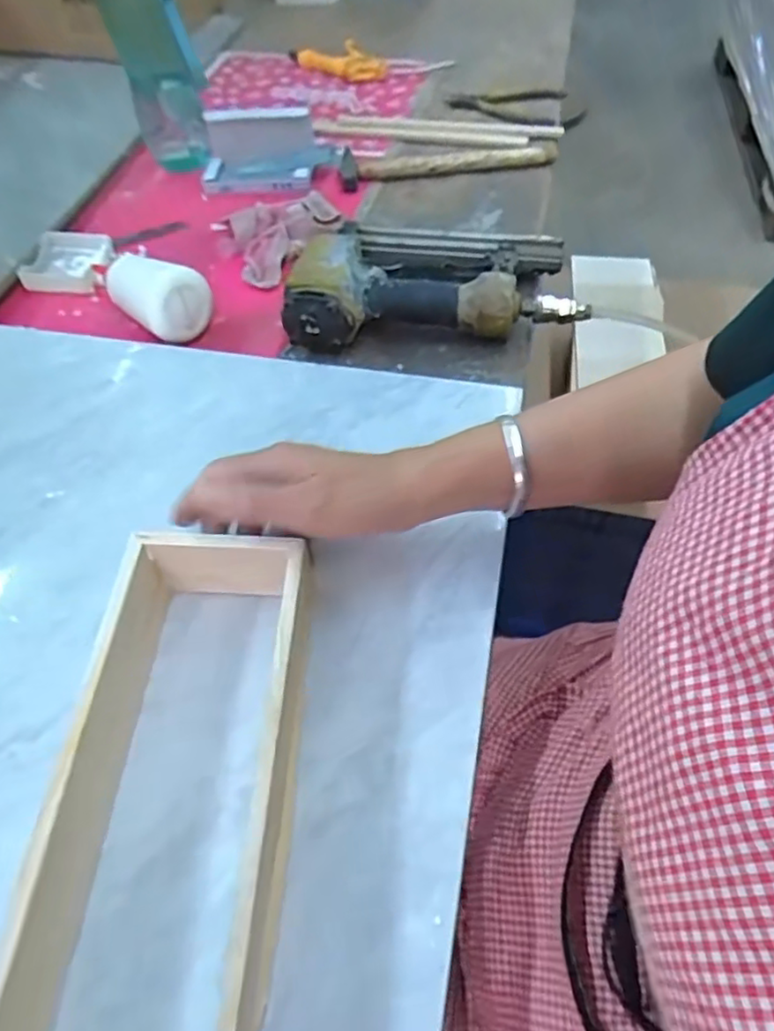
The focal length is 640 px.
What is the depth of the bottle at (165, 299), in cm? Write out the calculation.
Edge pixels: (107, 294), (212, 294)
Physical span ≈ 9.6 cm
Span in pixels = 212 - 107 = 105 px
Distance = focal length × physical span / span in pixels = 640 × 9.6 / 105 = 58.5 cm
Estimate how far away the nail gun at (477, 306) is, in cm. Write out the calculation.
Edge pixels: (286, 334), (592, 308)
Physical span ≈ 27.6 cm
Span in pixels = √((592 - 286)² + (334 - 308)²) = 307 px
Distance = focal length × physical span / span in pixels = 640 × 27.6 / 307 = 57.5 cm
